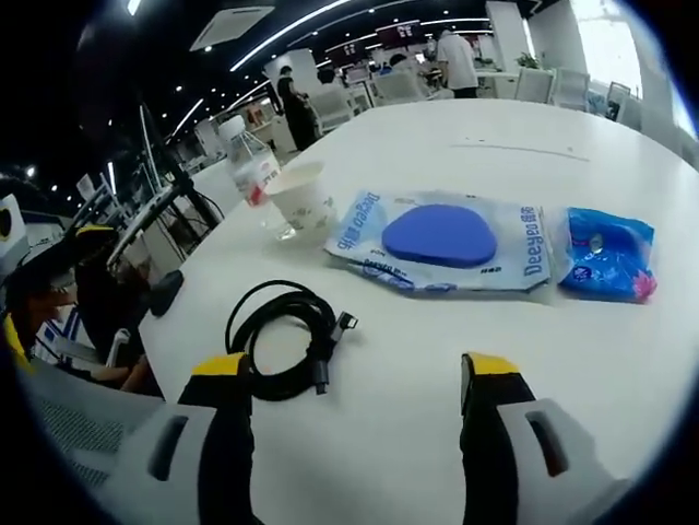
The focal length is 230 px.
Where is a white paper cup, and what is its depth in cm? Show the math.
Pixel: (307, 207)
Edge pixels: (278, 208), (327, 193)
Apparent size = sqrt((327 - 278)^2 + (208 - 193)^2) = 51 px
True size ≈ 5.5 cm
Distance = focal length * true size / apparent size = 230 * 5.5 / 51 = 24.8 cm
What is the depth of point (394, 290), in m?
0.195
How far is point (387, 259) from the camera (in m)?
0.212
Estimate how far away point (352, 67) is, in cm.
258.9
